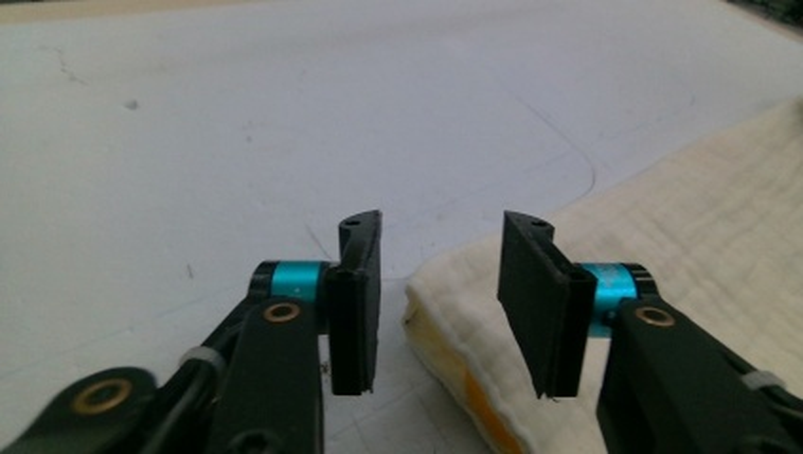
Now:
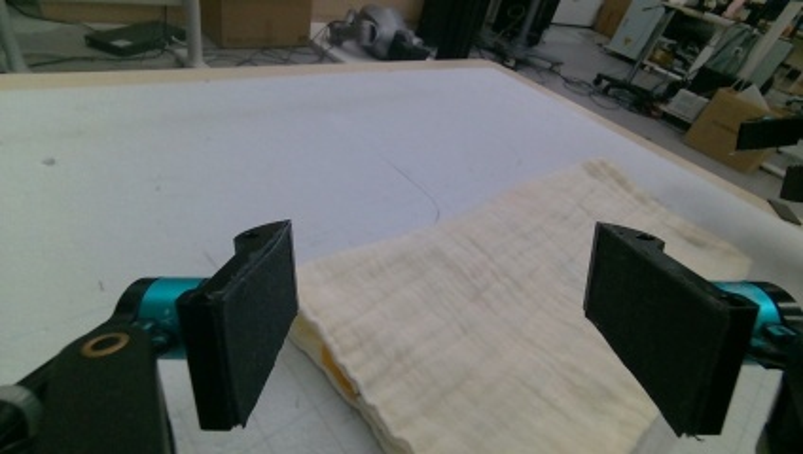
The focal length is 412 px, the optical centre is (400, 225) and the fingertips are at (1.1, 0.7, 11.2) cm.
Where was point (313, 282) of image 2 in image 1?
[447, 284]
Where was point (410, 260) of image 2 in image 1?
[577, 253]
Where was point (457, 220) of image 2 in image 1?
[631, 191]
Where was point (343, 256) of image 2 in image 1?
[486, 247]
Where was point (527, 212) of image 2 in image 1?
[730, 180]
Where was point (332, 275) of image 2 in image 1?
[474, 275]
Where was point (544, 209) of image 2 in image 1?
[752, 173]
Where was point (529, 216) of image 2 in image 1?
[733, 186]
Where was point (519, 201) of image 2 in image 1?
[716, 164]
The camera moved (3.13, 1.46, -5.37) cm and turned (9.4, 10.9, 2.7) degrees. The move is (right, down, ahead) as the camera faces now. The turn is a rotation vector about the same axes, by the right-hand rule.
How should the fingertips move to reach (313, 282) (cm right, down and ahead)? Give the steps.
In image 1: (447, 284)
Lens distortion: small
Corrected for the turn = (447, 284) rotated by (-9.4, -10.9, -2.7) degrees = (373, 355)
Shift in y = 355 - 282 = 73 px
Pixels from centre = 355 - 225 = 130 px
Depth = (focal length * move down - pixels from centre * move ahead) / shift = (412 * 1.46 - 130 * (-5.37)) / 73 = (601.52 - (-698.1)) / 73 = 1299.62 / 73 = 17.8 cm
Right of the camera = (x - centre x) * depth / focal length = (313 - 400) * 17.8 / 412 = -3.8 cm
Down from the camera = (y - centre y) * depth / focal length = (282 - 225) * 17.8 / 412 = 2.5 cm
From the fingertips = (right, down, depth) - fingertips = (-3.8, 2.5, 17.8) - (1.1, 0.7, 11.2) = (-4.9, 1.8, 6.6) cm
Is that point where the fingertips would close? no
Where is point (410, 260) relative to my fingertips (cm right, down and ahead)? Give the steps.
In image 1: (577, 253)
Lens distortion: small
Corrected for the turn = (577, 253) rotated by (-9.4, -10.9, -2.7) degrees = (496, 312)
Shift in x = 496 - 410 = 86 px
Pixels from centre = 496 - 400 = 96 px
Depth = (focal length * move right - pixels from centre * move ahead) / shift = (412 * 3.13 - 96 * (-5.37)) / 86 = (1289.56 - (-515.52)) / 86 = 1805.08 / 86 = 21.0 cm
Right of the camera = (x - centre x) * depth / focal length = (410 - 400) * 21.0 / 412 = 0.5 cm
Down from the camera = (y - centre y) * depth / focal length = (260 - 225) * 21.0 / 412 = 1.8 cm
From the fingertips = (right, down, depth) - fingertips = (0.5, 1.8, 21.0) - (1.1, 0.7, 11.2) = (-0.6, 1.1, 9.8) cm
Is that point where the fingertips would close? no
